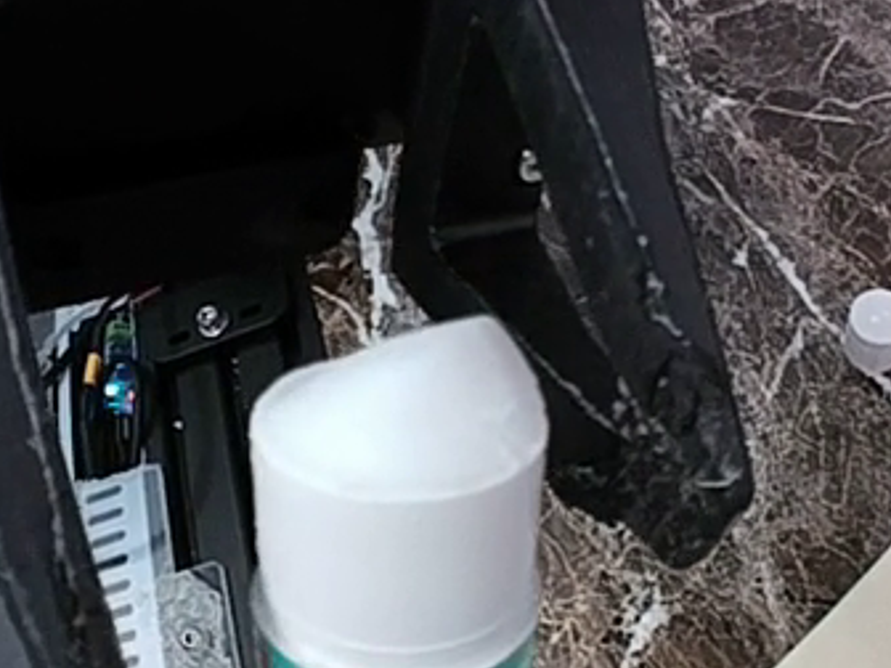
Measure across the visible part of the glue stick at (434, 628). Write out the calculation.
Real size ≈ 2.0 cm
Edges: (258, 628), (534, 628)
Size in pixels = 534 - 258 = 276 px
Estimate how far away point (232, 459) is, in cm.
36.1
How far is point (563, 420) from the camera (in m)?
0.092
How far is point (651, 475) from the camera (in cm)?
7.7
